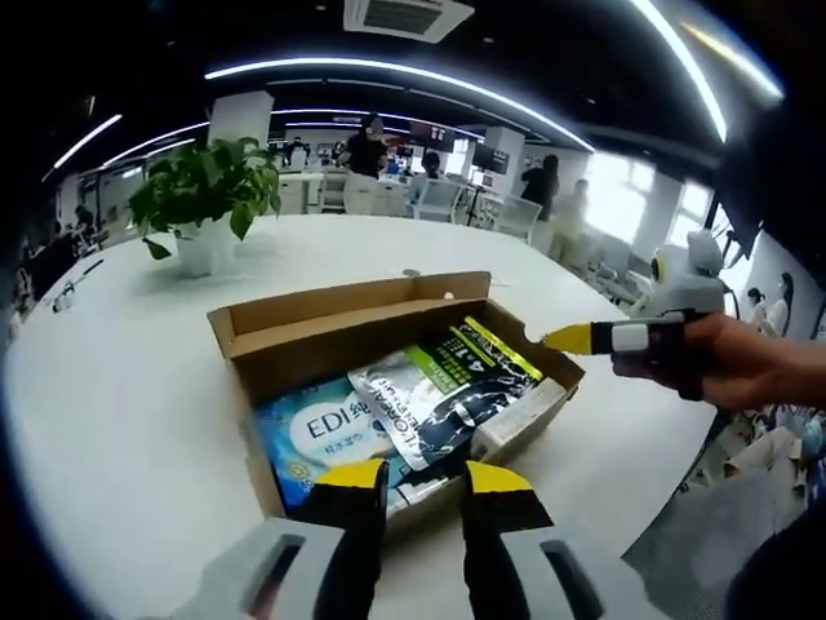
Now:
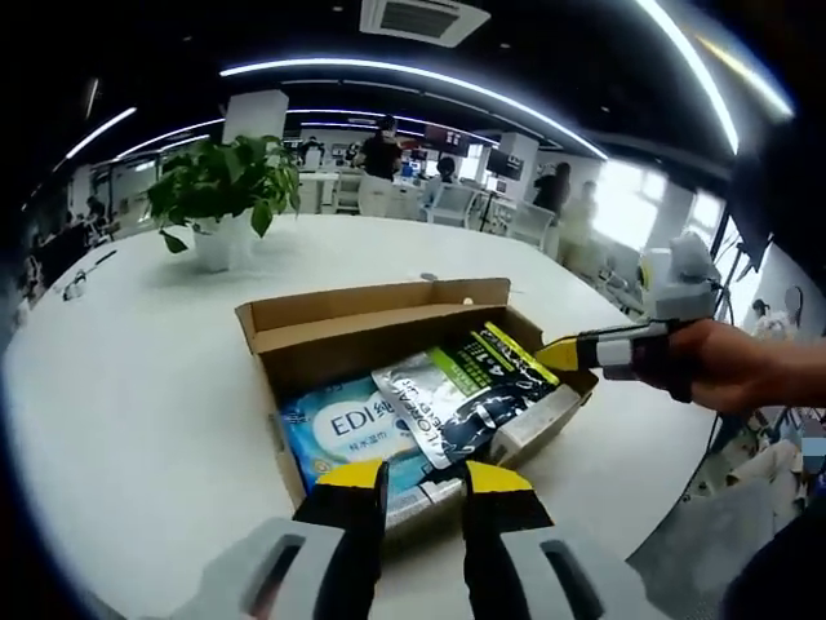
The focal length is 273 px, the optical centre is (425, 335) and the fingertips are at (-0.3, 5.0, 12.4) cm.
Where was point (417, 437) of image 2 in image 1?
[394, 438]
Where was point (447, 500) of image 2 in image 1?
[424, 502]
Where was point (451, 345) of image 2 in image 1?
[429, 342]
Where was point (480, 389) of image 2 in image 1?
[459, 386]
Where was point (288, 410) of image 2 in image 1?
[264, 413]
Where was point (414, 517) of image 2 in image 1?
[393, 518]
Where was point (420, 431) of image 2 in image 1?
[397, 432]
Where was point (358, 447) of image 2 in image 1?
[333, 450]
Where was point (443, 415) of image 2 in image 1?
[420, 414]
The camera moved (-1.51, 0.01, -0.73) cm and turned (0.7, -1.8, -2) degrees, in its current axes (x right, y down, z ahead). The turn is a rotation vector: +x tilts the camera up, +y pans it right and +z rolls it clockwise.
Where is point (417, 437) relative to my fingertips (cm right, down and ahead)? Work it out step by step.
In image 1: (394, 438)
Lens distortion: too large to triangulate
Depth by eye: about 21.5 cm
Right of the camera: about -0.7 cm
Down from the camera: about 8.4 cm
Offset = (right, down, depth) - fingertips = (-0.7, 8.4, 21.5) - (-0.3, 5.0, 12.4) = (-0.4, 3.4, 9.1) cm
If I closed now, would that point be between the fingertips? no
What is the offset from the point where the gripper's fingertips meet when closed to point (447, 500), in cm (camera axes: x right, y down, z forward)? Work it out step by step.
In image 1: (424, 502)
Lens distortion: too large to triangulate
Depth by eye: about 18.2 cm
Right of the camera: about 1.7 cm
Down from the camera: about 12.7 cm
Offset = (right, down, depth) - fingertips = (1.7, 12.7, 18.2) - (-0.3, 5.0, 12.4) = (2.0, 7.7, 5.8) cm
If I closed now, would that point be between the fingertips? no
